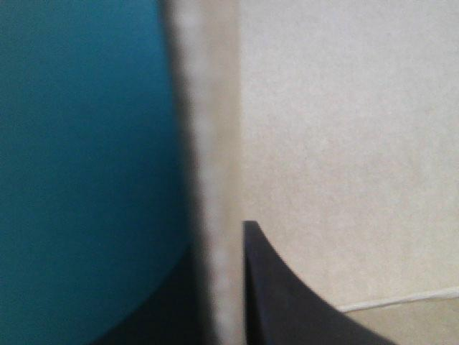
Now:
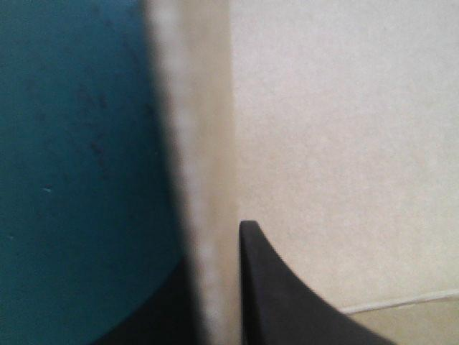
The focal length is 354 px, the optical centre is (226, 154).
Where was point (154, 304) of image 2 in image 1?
on the gripper
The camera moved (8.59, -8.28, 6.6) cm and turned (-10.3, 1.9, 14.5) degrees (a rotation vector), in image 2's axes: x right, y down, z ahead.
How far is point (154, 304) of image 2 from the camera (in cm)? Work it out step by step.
Same point in image 1: it moves with the camera, so can't triangulate
Depth ≈ 7.2 cm
